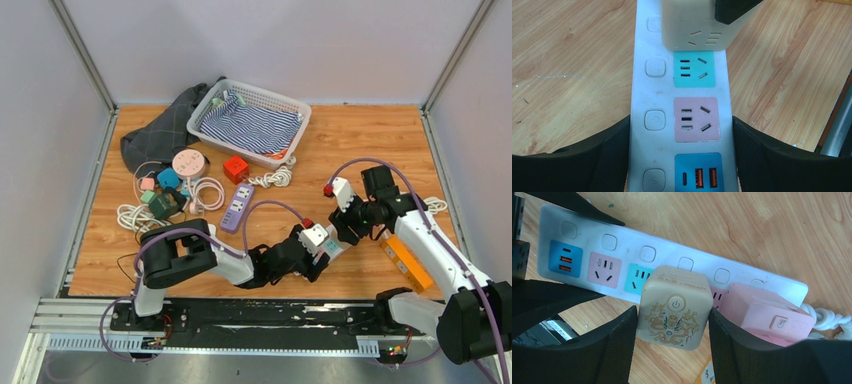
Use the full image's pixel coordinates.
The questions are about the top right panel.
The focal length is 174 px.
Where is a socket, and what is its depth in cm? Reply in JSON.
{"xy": [640, 92], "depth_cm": 13.3}
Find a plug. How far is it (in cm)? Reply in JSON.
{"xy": [692, 24], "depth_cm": 10.8}
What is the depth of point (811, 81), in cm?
18.5
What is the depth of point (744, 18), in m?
0.105
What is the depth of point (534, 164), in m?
0.048
